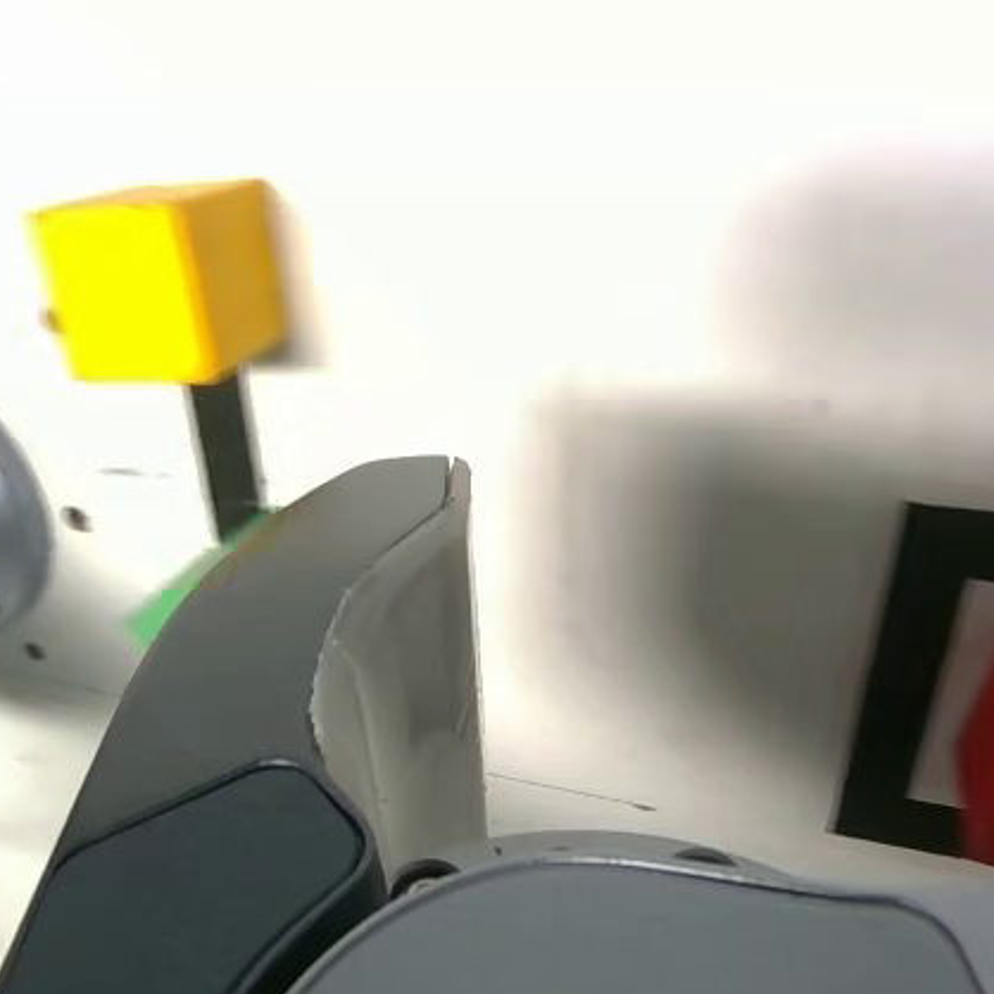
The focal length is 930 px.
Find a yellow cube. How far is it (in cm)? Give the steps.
Pixel: (162, 277)
Opposite edges: (53, 303), (277, 269)
Apparent span = sqrt((277 - 53)**2 + (303 - 269)**2) = 227 px
Real span ~ 5.3 cm
Distance from the camera = focal length * real span / apparent span = 930 * 5.3 / 227 = 21.7 cm
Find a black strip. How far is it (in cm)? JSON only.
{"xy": [231, 481], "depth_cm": 27.5}
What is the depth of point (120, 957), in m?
0.062
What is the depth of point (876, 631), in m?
0.233
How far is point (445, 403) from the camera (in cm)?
24.0
